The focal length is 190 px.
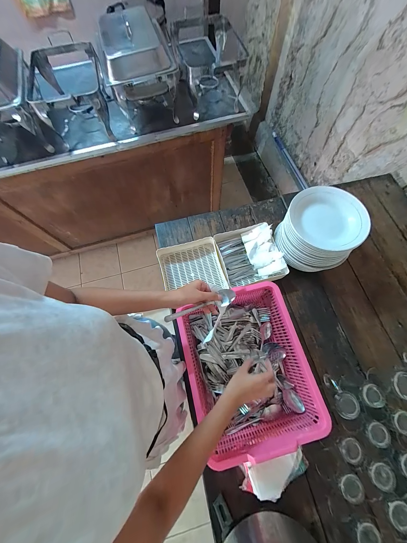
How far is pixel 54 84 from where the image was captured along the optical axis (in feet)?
2.711

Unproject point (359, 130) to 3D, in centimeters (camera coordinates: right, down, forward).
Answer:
(81.3, -73.3, 100.4)

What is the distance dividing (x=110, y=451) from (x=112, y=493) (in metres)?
0.028

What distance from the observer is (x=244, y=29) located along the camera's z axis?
1649 millimetres

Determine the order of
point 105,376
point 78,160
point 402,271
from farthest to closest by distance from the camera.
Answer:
1. point 78,160
2. point 402,271
3. point 105,376

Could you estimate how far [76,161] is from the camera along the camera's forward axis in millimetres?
817

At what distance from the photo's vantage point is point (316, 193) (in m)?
0.597

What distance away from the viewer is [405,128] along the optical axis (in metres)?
0.808

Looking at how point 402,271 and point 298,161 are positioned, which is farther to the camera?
point 298,161

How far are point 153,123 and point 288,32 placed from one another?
1.139 metres

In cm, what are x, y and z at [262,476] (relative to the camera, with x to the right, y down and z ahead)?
(14.0, 48.6, 45.8)

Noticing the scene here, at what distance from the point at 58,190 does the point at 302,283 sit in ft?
3.784

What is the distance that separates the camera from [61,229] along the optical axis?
1.151m

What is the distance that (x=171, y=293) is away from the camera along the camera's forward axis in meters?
0.429

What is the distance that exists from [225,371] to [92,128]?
42.87 inches

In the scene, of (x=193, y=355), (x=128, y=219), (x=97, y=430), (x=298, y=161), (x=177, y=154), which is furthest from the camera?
(x=298, y=161)

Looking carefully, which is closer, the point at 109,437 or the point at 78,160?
the point at 109,437

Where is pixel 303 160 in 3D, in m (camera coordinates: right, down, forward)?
(0.744, -0.822, 1.434)

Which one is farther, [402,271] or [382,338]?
[402,271]

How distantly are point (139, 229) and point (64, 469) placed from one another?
1319mm

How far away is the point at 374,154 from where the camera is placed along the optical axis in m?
0.970

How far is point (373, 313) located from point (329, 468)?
45.7 centimetres

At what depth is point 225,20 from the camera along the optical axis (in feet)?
2.602
